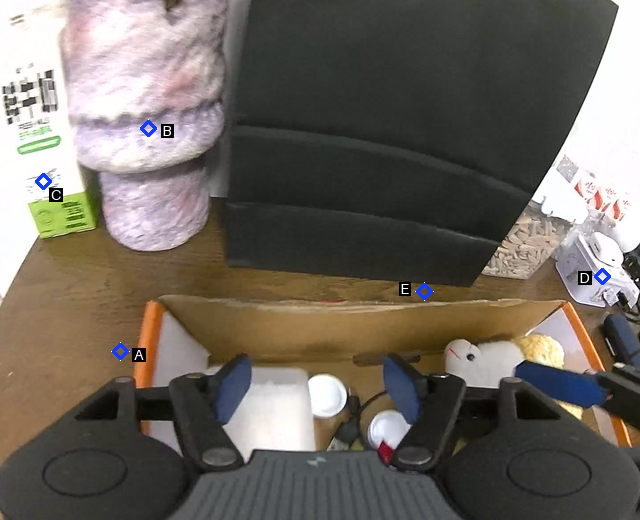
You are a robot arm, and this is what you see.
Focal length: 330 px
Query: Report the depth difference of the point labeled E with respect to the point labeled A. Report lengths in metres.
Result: 0.109 metres behind.
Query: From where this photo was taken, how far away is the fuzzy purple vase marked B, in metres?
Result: The fuzzy purple vase marked B sits about 0.187 metres away.
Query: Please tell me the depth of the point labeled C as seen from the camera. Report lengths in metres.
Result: I'd say 0.219 metres.
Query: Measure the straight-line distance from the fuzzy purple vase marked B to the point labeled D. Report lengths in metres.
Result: I get 0.516 metres.
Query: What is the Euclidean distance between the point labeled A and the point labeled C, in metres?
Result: Roughly 0.178 metres in a straight line.
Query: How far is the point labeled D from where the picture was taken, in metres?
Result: Somewhere near 0.319 metres.
